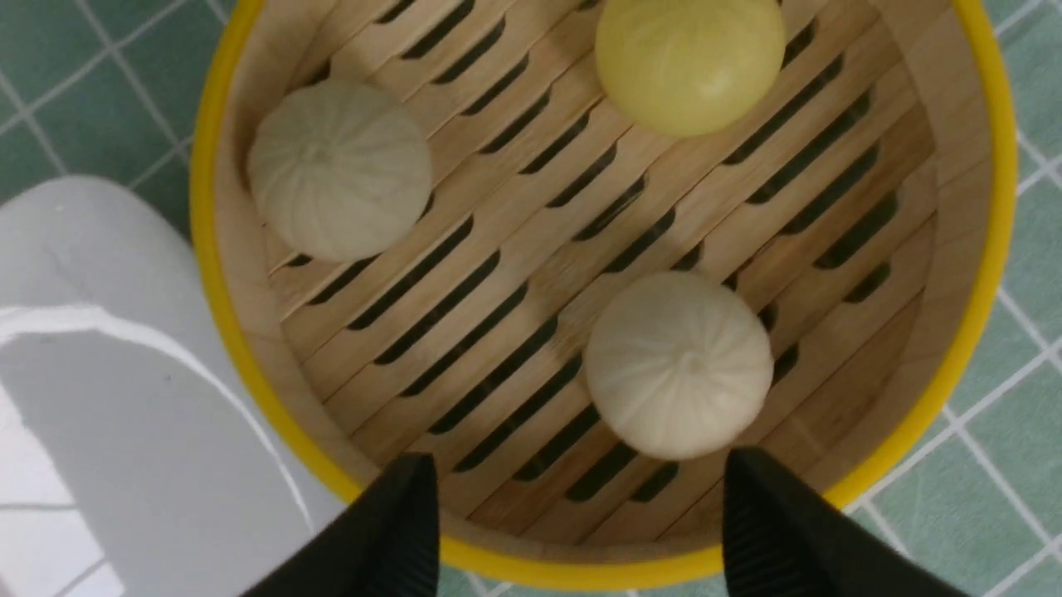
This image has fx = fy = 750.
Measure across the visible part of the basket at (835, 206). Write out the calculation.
True size ≈ 21.0 cm
Edges: (207, 294), (993, 294)
Apparent size = 993 − 207 = 786 px
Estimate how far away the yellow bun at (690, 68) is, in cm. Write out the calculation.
True size ≈ 5.3 cm
Edges: (598, 68), (780, 68)
Apparent size = 780 − 598 = 182 px
Distance from the camera = focal length × true size ÷ apparent size = 750 × 5.3 ÷ 182 = 21.8 cm
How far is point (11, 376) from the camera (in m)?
0.269
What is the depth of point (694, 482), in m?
0.230
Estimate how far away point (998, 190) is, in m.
0.202
